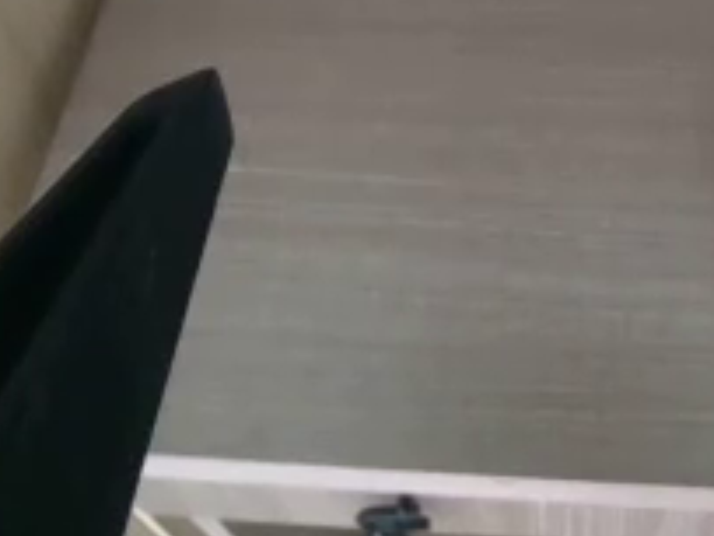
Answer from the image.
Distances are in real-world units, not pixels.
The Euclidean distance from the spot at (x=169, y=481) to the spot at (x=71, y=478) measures 405 millimetres.
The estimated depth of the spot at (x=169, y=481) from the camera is 493 millimetres.
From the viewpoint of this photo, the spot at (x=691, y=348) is 456 millimetres away.
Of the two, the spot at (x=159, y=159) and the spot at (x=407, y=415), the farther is the spot at (x=407, y=415).
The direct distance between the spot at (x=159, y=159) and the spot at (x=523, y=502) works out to 368 millimetres.
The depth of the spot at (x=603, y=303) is 471 millimetres.
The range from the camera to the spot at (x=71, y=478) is 97 millimetres.
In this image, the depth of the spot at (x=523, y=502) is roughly 456 millimetres.
